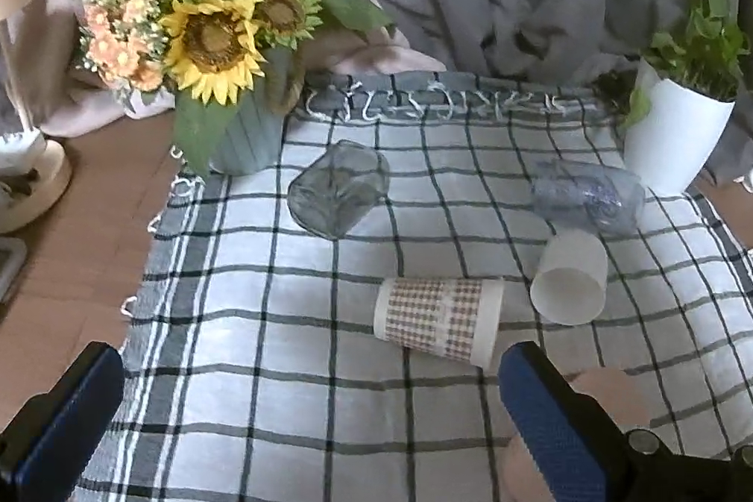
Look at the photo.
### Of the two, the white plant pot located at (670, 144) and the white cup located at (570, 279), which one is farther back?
The white plant pot.

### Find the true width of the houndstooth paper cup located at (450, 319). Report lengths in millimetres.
56mm.

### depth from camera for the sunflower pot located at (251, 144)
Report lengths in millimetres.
512mm.

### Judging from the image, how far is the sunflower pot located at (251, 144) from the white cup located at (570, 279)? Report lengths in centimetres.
36.0cm.

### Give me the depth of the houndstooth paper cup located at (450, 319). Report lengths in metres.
0.312m.

